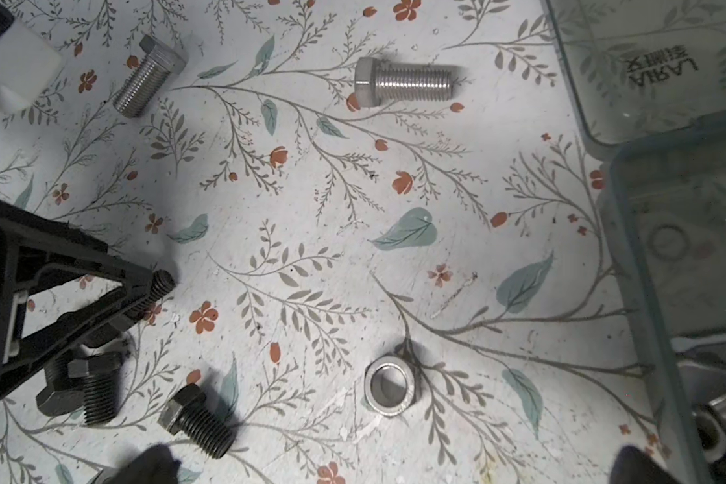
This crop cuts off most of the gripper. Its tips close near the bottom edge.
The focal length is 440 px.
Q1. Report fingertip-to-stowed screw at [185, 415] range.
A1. approximately 6.2 inches

